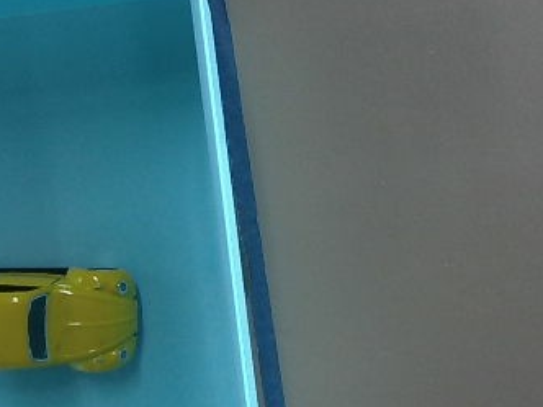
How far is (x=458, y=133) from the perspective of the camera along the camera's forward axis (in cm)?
37.0

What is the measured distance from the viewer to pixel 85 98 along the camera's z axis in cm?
37.7

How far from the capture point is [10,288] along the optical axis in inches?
14.10

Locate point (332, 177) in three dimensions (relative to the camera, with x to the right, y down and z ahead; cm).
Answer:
(3.1, -1.3, 37.5)

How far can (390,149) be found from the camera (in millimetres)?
373

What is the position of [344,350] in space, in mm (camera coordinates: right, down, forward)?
(36, 73, 380)

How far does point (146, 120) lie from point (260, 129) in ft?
0.186

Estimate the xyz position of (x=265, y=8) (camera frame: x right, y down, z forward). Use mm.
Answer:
(-3, -97, 372)

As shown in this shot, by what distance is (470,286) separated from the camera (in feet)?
1.228

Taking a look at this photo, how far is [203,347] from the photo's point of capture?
381 mm

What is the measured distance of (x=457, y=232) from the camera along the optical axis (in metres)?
0.373

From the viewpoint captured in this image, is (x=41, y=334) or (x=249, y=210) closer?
(x=41, y=334)

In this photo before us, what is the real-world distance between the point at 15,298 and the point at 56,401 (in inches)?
2.74

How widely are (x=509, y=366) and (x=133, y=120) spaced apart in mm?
223

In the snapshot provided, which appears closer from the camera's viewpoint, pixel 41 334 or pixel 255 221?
pixel 41 334

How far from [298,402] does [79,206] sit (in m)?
0.146

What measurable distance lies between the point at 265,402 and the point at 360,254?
88 millimetres

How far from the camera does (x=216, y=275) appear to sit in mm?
378

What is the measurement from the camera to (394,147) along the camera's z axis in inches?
14.67

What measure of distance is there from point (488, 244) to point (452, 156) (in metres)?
0.048
